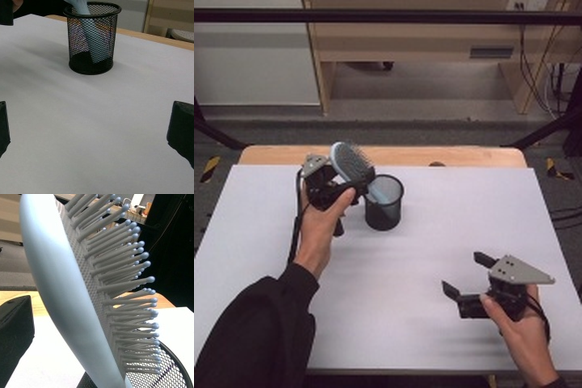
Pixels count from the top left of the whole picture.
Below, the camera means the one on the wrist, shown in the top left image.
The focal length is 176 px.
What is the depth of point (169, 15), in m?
1.272
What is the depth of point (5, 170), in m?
0.175
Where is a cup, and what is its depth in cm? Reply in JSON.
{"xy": [92, 38], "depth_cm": 26.7}
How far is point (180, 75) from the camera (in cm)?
29.0
